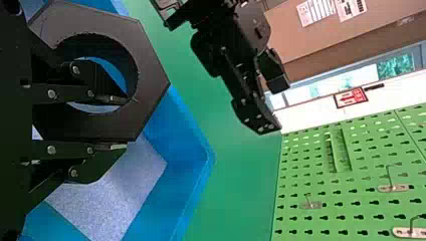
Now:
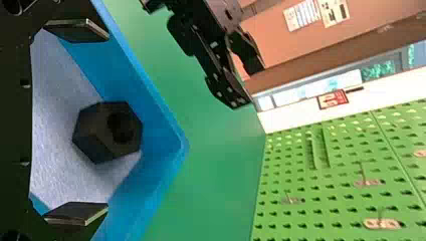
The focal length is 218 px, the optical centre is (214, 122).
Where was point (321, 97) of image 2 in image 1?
[337, 95]
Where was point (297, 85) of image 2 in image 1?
[310, 82]
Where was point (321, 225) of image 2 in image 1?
[344, 232]
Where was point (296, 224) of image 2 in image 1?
[318, 230]
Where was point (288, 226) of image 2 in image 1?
[310, 232]
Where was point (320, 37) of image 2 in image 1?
[334, 32]
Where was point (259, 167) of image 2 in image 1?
[277, 169]
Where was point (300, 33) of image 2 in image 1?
[314, 28]
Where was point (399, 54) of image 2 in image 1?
[419, 48]
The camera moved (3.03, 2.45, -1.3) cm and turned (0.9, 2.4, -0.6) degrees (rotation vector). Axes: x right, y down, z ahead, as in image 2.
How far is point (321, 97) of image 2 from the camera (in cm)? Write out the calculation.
In image 1: (337, 95)
Lens distortion: small
Corrected for the turn = (337, 95) rotated by (-0.9, -2.4, 0.6) degrees = (325, 100)
Parallax in x = 325 − 321 = 4 px, too small to triangulate
Depth ≈ 142.9 cm
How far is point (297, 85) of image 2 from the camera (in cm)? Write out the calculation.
In image 1: (310, 82)
Lens distortion: small
Corrected for the turn = (310, 82) rotated by (-0.9, -2.4, 0.6) degrees = (299, 87)
Parallax in x = 299 − 297 = 2 px, too small to triangulate
Depth ≈ 287.1 cm
